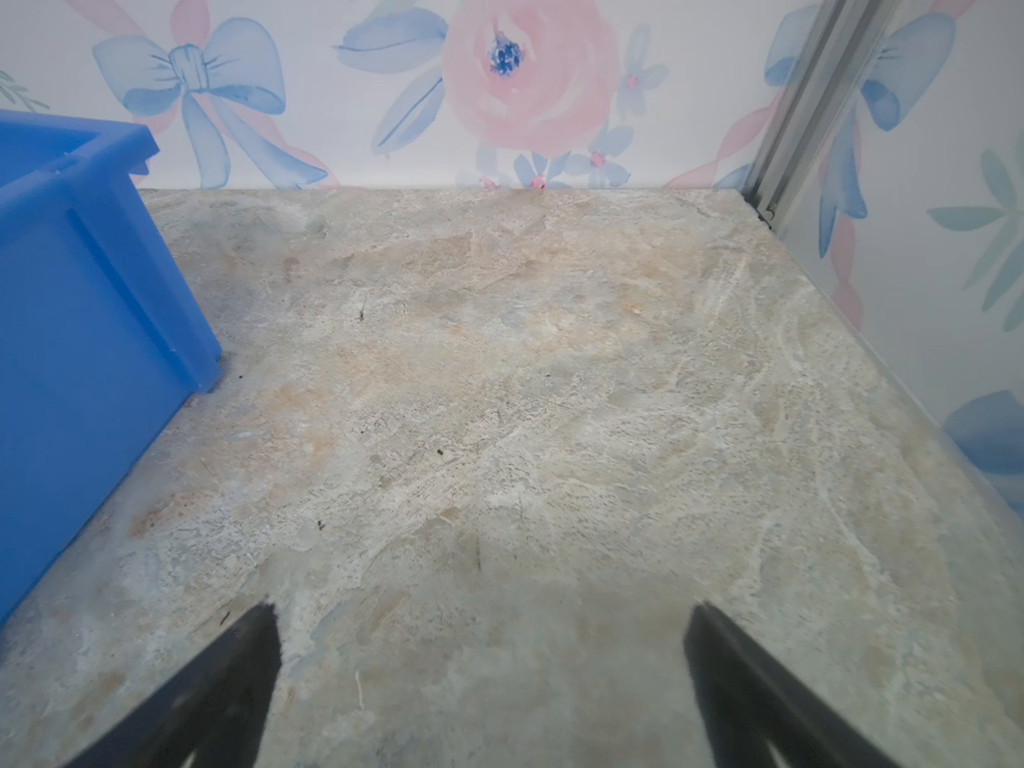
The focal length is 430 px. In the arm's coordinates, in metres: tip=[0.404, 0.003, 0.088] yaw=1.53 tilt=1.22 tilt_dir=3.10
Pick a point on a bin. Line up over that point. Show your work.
Bin: pixel (35, 319)
Going straight down, the gripper lands at: (481, 695)
Error right in the image ≈ -0.153 m
Error up in the image ≈ 0.088 m
Image right, in the arm's axes = (cos(yaw), sin(yaw)) = (cos(1.53), sin(1.53)) = (0.041, 0.999)
Image up, in the arm's axes = (-sin(yaw), cos(yaw)) = (-0.999, 0.041)
Move = error right × image right + error up × image up = -0.153 × (0.041, 0.999) + 0.088 × (-0.999, 0.041) = (-0.094, -0.149) m
New position = tip + move = (0.404, 0.003) + (-0.094, -0.149) = (0.310, -0.146) m
Distance to move = √((-0.094)² + (-0.149)²) = 0.176 m
Lined up before moving (within 0.02 m)? 0.176 ≥ 0.02, so no
